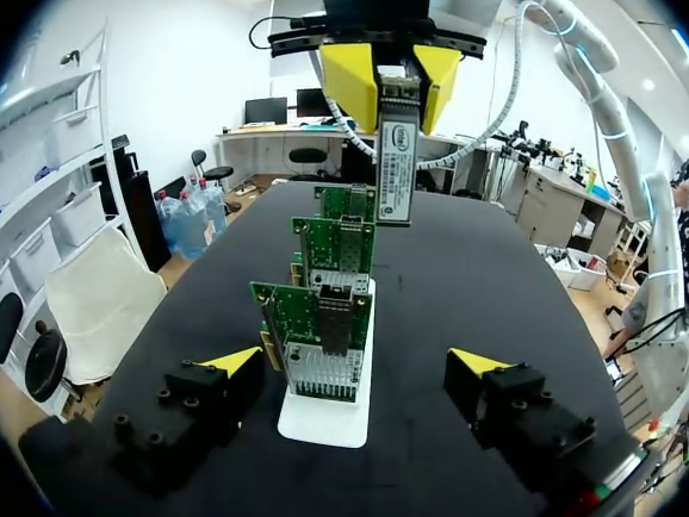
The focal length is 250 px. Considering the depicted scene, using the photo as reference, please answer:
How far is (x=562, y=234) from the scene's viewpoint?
1448mm

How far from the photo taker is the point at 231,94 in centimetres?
231.8

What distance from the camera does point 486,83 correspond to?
1.996 m

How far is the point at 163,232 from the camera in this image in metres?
1.567

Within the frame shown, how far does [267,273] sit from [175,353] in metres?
0.184

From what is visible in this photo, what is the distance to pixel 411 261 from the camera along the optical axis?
1.329 feet

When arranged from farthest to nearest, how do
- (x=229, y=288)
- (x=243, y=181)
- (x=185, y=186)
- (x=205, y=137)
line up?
(x=243, y=181) > (x=205, y=137) > (x=185, y=186) > (x=229, y=288)

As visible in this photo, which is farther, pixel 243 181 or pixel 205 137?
pixel 243 181

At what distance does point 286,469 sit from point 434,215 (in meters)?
0.562

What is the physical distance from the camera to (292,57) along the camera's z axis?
7.533 feet

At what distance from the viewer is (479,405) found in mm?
66

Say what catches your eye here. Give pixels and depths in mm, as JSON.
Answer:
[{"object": "optical module", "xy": [396, 148], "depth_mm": 78}]

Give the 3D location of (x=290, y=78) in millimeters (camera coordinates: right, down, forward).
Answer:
(-693, -2232, 2469)

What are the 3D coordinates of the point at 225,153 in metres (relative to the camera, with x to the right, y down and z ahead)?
(-1.404, -1.238, 2.534)

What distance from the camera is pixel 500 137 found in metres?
1.855

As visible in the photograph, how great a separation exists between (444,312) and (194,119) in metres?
2.717

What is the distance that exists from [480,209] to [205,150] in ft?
8.705

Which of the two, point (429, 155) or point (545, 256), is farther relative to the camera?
point (429, 155)
